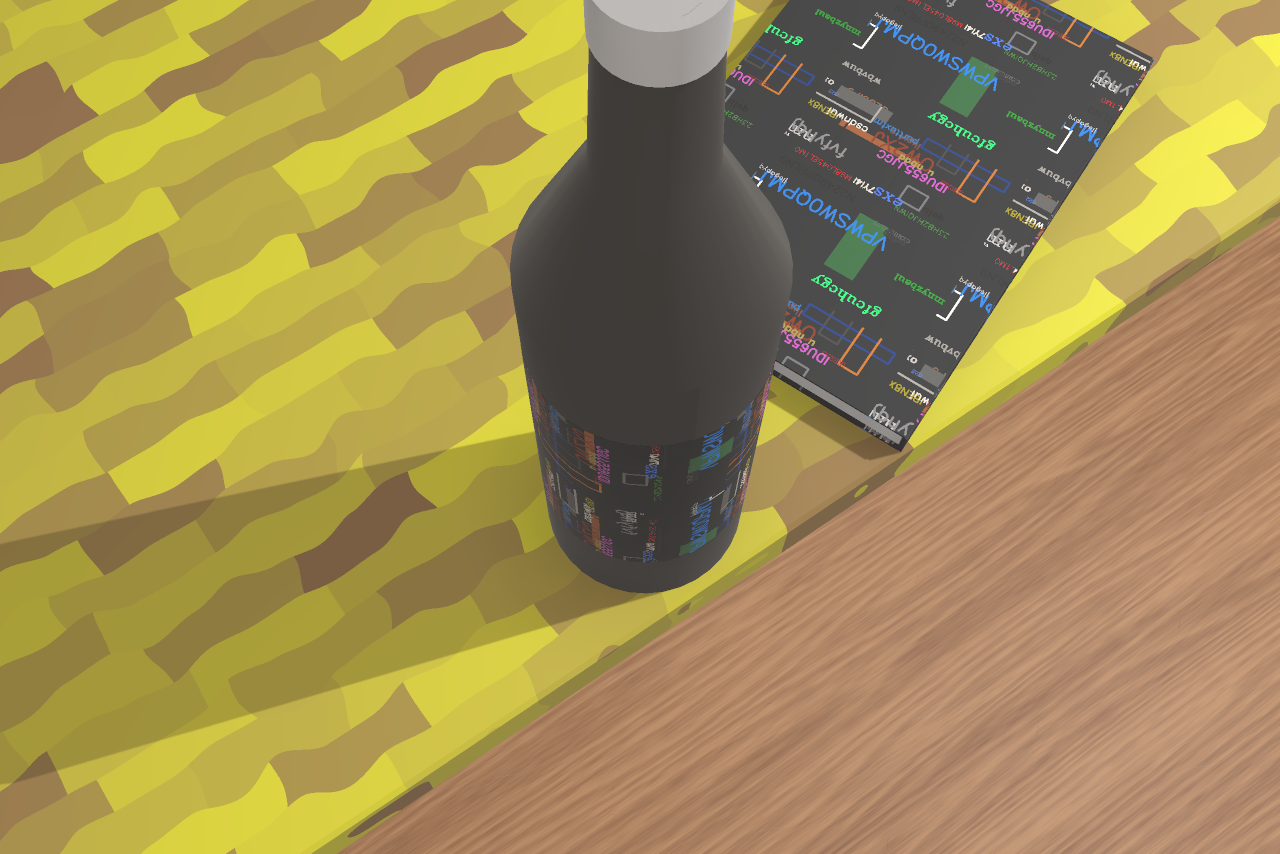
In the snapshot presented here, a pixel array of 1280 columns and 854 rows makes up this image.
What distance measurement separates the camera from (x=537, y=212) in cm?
35.7

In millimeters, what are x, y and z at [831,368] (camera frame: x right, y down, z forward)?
(76, -23, 551)

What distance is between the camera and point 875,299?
0.563 metres

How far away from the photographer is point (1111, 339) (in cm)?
155.9

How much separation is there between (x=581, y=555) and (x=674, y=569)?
3.5 centimetres

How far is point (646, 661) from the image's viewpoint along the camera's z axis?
1.413 metres

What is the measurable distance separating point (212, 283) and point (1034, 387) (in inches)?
44.72

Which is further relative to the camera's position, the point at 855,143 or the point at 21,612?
the point at 855,143

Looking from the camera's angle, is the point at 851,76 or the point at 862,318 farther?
the point at 851,76

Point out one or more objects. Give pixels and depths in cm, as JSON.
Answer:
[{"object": "book", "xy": [914, 177], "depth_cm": 58.6}]

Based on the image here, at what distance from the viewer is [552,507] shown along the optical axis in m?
0.500

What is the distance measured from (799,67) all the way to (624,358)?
301mm

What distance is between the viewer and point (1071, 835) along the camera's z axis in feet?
4.429

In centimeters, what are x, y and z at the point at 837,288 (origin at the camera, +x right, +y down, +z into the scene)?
(8.0, -5.6, 56.5)

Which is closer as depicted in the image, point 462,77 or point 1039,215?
point 1039,215

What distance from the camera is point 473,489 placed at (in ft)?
1.789

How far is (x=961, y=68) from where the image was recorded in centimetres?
60.8

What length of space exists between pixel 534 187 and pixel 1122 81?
26.0 cm
